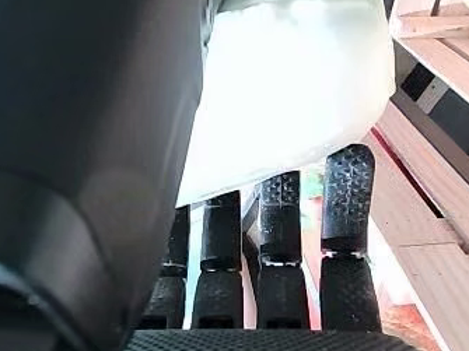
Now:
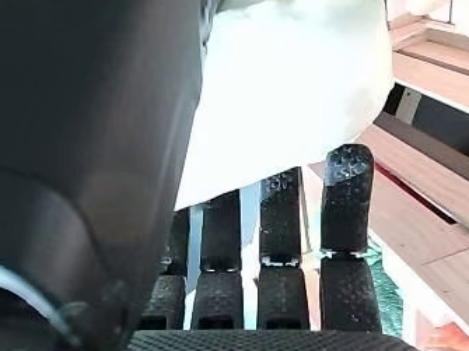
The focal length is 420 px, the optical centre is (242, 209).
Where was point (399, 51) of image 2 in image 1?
[441, 39]
